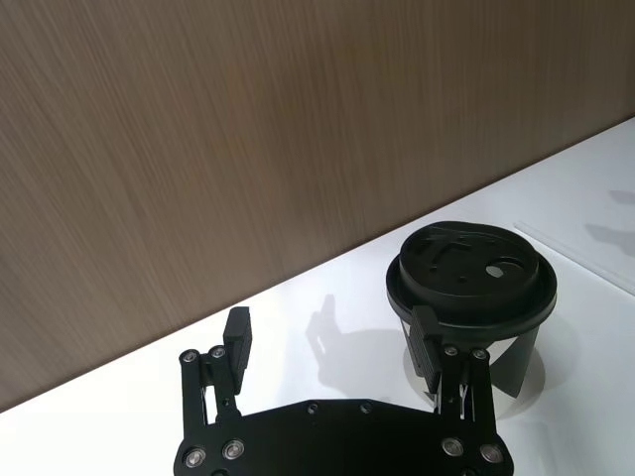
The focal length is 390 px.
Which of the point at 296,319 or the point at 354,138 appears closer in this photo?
the point at 296,319

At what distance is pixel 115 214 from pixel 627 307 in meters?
0.405

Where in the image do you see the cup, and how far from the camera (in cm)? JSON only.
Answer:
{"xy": [470, 293], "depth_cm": 18.3}

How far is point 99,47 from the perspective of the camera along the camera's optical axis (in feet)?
0.895

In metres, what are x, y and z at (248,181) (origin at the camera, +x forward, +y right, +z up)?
(0.360, -0.063, 0.053)

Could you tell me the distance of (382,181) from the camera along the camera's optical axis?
0.428 metres

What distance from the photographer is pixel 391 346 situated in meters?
0.306

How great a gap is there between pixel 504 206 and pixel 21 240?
46.5 cm

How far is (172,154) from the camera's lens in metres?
0.321

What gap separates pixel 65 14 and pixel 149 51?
53mm

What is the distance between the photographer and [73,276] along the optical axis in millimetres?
321

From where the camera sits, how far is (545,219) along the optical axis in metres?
0.406

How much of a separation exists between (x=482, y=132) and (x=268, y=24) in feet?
0.929

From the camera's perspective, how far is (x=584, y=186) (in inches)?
17.56

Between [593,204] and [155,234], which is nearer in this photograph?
[155,234]

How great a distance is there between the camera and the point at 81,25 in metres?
0.264

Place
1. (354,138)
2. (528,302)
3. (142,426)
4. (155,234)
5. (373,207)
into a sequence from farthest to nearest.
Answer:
(373,207) > (354,138) > (155,234) > (142,426) > (528,302)

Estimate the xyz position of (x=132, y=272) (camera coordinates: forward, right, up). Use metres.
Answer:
(0.342, -0.162, -0.028)
